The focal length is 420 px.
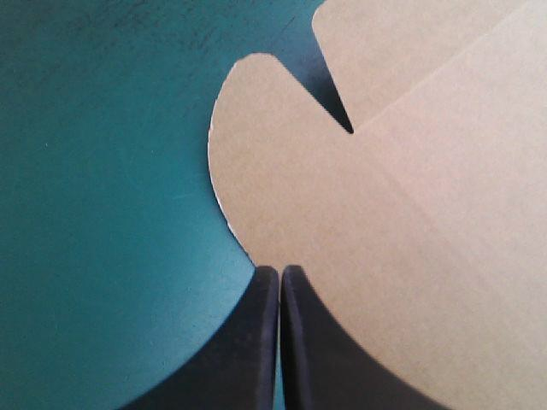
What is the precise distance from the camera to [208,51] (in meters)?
0.34

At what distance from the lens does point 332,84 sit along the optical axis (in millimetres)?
329

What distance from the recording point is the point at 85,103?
12.55 inches

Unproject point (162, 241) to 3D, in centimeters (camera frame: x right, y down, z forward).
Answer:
(-7.0, 3.6, 27.0)

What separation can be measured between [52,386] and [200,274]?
9.8 cm

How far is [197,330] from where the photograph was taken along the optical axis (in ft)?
0.81

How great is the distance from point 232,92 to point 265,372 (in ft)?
0.90

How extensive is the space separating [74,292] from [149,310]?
0.05 metres

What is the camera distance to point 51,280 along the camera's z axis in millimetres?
259

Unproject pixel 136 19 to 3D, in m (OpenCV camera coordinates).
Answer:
(-0.114, -0.140, 0.358)

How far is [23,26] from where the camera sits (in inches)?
13.91

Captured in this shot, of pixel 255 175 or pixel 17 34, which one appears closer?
pixel 255 175

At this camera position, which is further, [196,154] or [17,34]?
[17,34]

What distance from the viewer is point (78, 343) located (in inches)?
9.55

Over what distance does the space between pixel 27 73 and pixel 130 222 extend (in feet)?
0.52

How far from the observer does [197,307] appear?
0.25 metres

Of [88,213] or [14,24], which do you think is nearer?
[88,213]
